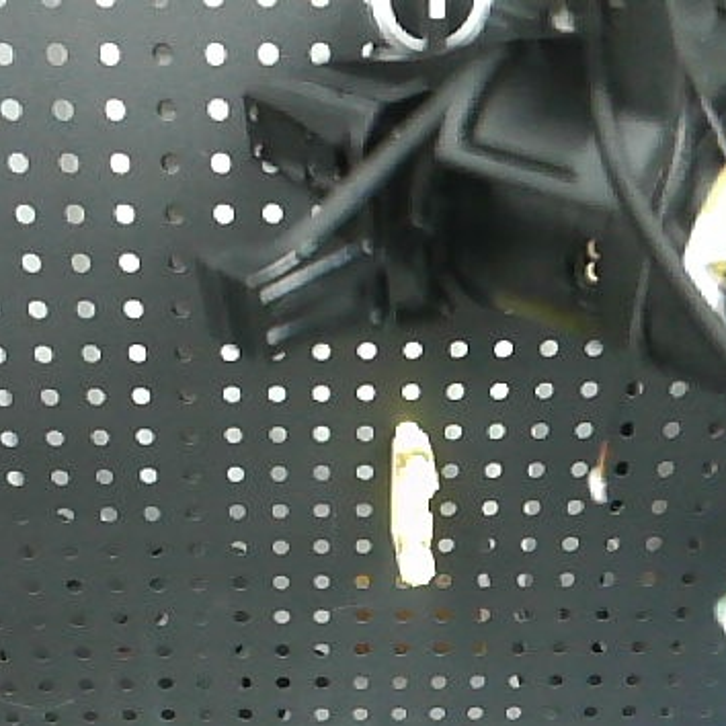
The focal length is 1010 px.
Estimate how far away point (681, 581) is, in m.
0.394
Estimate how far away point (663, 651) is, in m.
0.408
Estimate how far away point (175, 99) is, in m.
0.311
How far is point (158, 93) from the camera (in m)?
0.310
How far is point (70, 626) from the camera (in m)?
0.395
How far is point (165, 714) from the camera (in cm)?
41.6
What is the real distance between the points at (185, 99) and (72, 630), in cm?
20.3
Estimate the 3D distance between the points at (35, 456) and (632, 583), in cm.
23.0
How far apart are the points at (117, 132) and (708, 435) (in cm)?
23.1
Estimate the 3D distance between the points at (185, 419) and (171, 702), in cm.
12.5
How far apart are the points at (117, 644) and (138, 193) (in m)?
0.175
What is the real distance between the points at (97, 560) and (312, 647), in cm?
9.1
